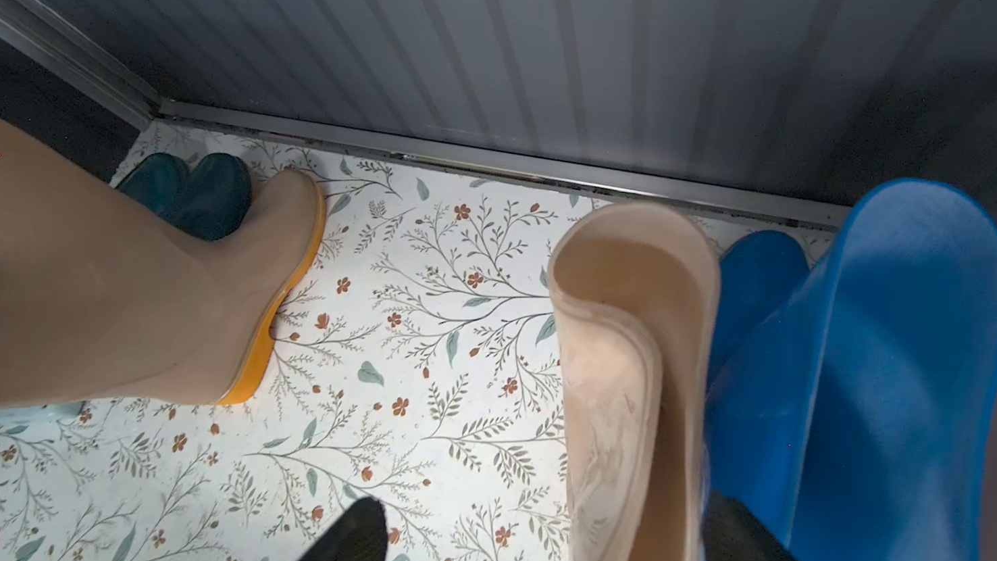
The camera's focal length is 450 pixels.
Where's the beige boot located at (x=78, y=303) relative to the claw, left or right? left
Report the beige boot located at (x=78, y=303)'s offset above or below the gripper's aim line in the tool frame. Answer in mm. 73 down
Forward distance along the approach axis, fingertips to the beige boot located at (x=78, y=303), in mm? 204
